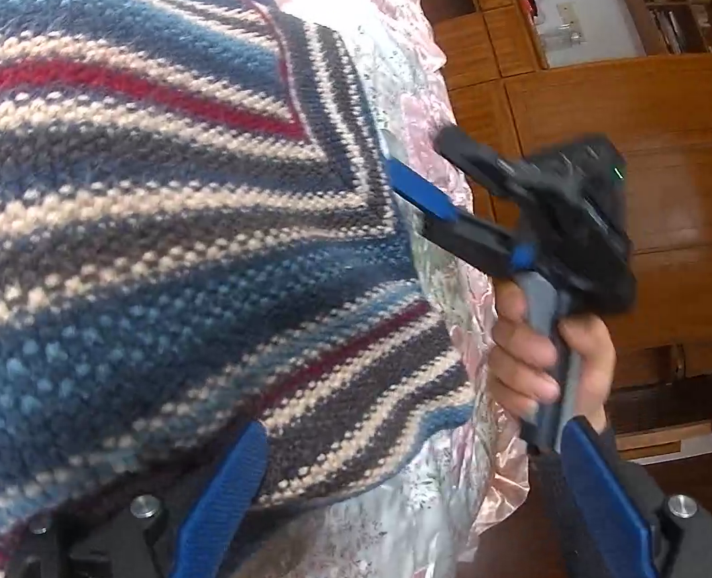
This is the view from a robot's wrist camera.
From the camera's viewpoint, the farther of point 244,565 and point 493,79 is point 493,79.
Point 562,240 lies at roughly 0.6ft from the camera.
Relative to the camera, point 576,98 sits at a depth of 4.2ft.
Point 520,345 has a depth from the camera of 0.8ft.
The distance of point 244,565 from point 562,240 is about 0.8ft.
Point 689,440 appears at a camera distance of 8.4ft.
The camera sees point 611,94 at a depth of 4.0ft.
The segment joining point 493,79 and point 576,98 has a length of 1.1ft.
